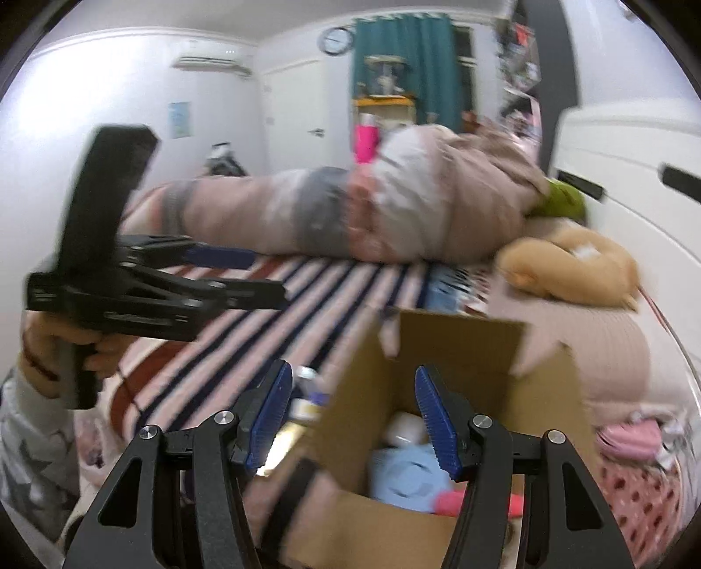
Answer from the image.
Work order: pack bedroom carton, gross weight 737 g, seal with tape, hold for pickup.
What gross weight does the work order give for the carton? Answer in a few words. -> 737 g
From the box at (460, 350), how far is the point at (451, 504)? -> 0.150 meters
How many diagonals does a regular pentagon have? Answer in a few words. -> five diagonals
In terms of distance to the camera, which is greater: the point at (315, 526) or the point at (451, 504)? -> The point at (315, 526)
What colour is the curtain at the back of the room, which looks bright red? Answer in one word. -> Teal
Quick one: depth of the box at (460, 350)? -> 0.242 meters
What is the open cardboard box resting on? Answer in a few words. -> the striped bed
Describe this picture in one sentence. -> A bedroom is seen past two black gripper fingers with blue tips, with an open cardboard box on a striped bed, rolled-up bedding behind it and a hand holding a black device on the left.
